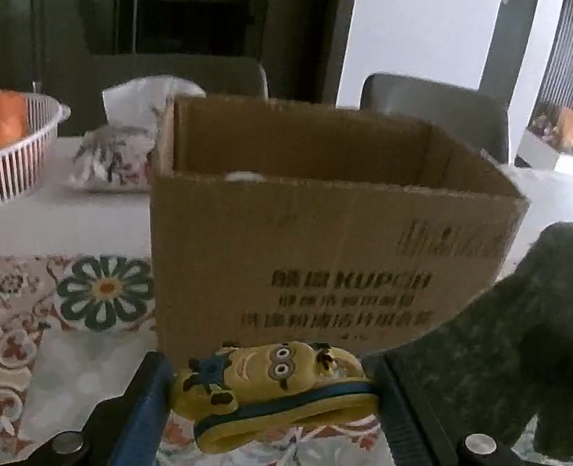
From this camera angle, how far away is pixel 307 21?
1523mm

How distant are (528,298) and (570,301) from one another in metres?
0.02

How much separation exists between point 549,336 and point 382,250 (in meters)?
0.12

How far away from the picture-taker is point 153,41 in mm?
1425

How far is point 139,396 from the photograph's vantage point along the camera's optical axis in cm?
8.9

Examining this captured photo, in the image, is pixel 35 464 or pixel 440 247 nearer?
pixel 35 464

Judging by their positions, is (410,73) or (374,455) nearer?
(374,455)

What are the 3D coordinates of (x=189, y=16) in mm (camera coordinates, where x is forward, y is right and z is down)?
(1415, -354, -809)

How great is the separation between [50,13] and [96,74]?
0.98m

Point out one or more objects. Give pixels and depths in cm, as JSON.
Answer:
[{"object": "yellow Minion slipper", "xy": [271, 386], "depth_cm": 10.1}]

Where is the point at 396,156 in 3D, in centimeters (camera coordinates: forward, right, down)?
(37.0, 9.9, -6.8)

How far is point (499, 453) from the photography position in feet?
0.22

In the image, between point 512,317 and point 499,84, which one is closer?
point 512,317

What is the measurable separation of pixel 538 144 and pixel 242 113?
2.76 meters

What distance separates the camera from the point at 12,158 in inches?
15.46

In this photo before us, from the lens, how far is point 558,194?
69.5cm

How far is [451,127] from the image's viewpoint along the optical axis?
0.78m

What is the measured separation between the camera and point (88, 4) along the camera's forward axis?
47.90 inches
